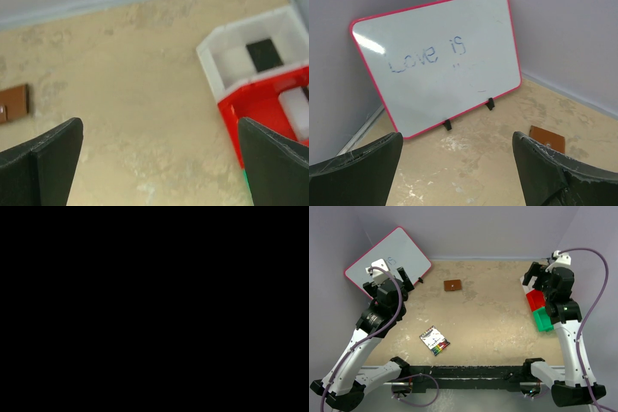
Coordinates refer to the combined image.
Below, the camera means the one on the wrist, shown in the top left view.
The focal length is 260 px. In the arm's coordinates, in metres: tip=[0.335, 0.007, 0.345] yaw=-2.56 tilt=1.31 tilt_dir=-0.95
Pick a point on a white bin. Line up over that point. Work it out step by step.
White bin: pixel (208, 67)
Going straight down, the gripper lands at: (194, 181)
Offset right in the image: about 0.039 m
Offset up in the image: about 0.199 m
Image right, in the arm's axes = (cos(yaw), sin(yaw)) = (cos(-2.56), sin(-2.56)) = (-0.836, -0.549)
Image up, in the arm's axes = (-sin(yaw), cos(yaw)) = (0.549, -0.836)
Move = offset right * image right + offset up * image up = 0.039 * (-0.836, -0.549) + 0.199 * (0.549, -0.836) = (0.077, -0.188) m
Goal = tip + move = (0.335, 0.007) + (0.077, -0.188) = (0.412, -0.181) m
Length of the move = sqrt(0.077^2 + (-0.188)^2) = 0.203 m
Lined up already (within 0.02 m)? 0.203 >= 0.02, so no
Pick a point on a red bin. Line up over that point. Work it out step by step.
Red bin: pixel (227, 112)
Going straight down, the gripper lands at: (194, 181)
Offset right in the image: about 0.064 m
Offset up in the image: about 0.107 m
Image right, in the arm's axes = (cos(yaw), sin(yaw)) = (cos(-2.56), sin(-2.56)) = (-0.836, -0.549)
Image up, in the arm's axes = (-sin(yaw), cos(yaw)) = (0.549, -0.836)
Move = offset right * image right + offset up * image up = 0.064 * (-0.836, -0.549) + 0.107 * (0.549, -0.836) = (0.005, -0.125) m
Goal = tip + move = (0.335, 0.007) + (0.005, -0.125) = (0.340, -0.118) m
Length of the move = sqrt(0.005^2 + (-0.125)^2) = 0.125 m
Lined up already (within 0.02 m)? 0.125 >= 0.02, so no
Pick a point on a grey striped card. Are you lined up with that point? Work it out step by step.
Grey striped card: pixel (304, 110)
Going straight down, the gripper lands at: (194, 181)
Offset right in the image: about 0.198 m
Offset up in the image: about 0.110 m
Image right, in the arm's axes = (cos(yaw), sin(yaw)) = (cos(-2.56), sin(-2.56)) = (-0.836, -0.549)
Image up, in the arm's axes = (-sin(yaw), cos(yaw)) = (0.549, -0.836)
Move = offset right * image right + offset up * image up = 0.198 * (-0.836, -0.549) + 0.110 * (0.549, -0.836) = (-0.105, -0.201) m
Goal = tip + move = (0.335, 0.007) + (-0.105, -0.201) = (0.230, -0.194) m
Length of the move = sqrt((-0.105)^2 + (-0.201)^2) = 0.227 m
Lined up (within 0.02 m)? 0.227 >= 0.02, so no
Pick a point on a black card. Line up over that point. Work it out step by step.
Black card: pixel (264, 55)
Going straight down, the gripper lands at: (194, 181)
Offset right in the image: about 0.151 m
Offset up in the image: about 0.235 m
Image right, in the arm's axes = (cos(yaw), sin(yaw)) = (cos(-2.56), sin(-2.56)) = (-0.836, -0.549)
Image up, in the arm's axes = (-sin(yaw), cos(yaw)) = (0.549, -0.836)
Move = offset right * image right + offset up * image up = 0.151 * (-0.836, -0.549) + 0.235 * (0.549, -0.836) = (0.003, -0.279) m
Goal = tip + move = (0.335, 0.007) + (0.003, -0.279) = (0.338, -0.272) m
Length of the move = sqrt(0.003^2 + (-0.279)^2) = 0.279 m
Lined up already (within 0.02 m)? 0.279 >= 0.02, so no
